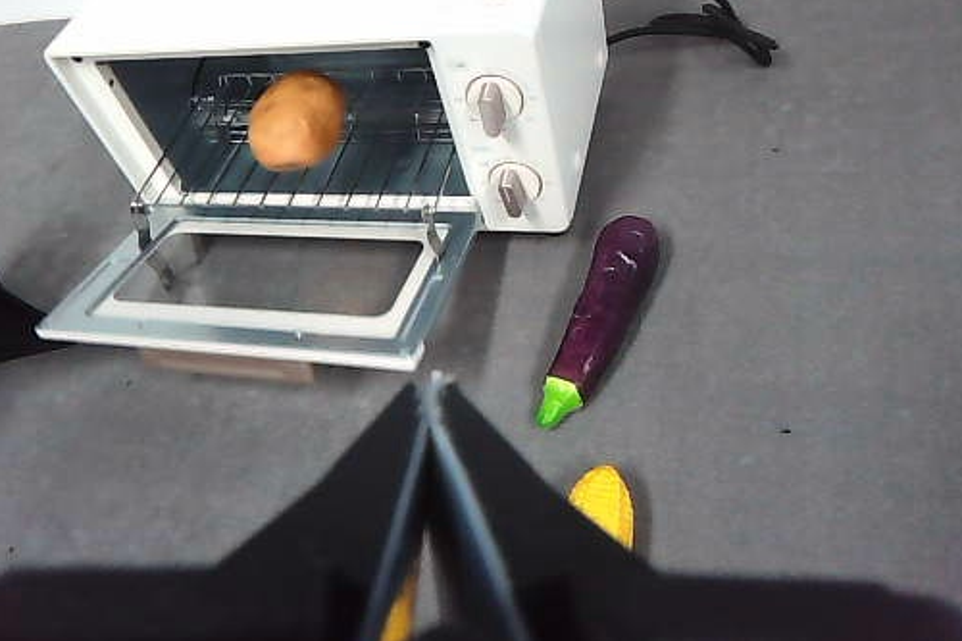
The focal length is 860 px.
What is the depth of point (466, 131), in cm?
57.3
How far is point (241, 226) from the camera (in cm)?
70.2
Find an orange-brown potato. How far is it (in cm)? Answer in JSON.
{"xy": [299, 112], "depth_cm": 61.3}
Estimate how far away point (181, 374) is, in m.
0.654
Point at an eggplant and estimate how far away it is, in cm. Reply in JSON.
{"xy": [620, 276], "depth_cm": 57.4}
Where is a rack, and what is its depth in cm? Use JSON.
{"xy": [393, 160], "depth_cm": 71.3}
